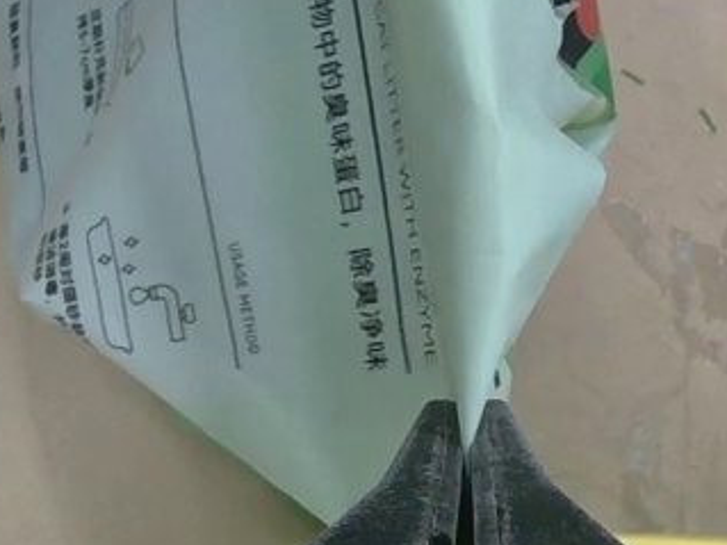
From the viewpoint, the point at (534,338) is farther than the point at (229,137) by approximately 15.1 cm.
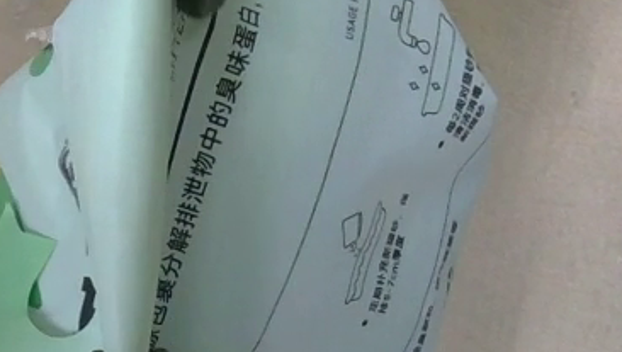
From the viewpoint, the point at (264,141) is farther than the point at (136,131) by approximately 4.2 cm.
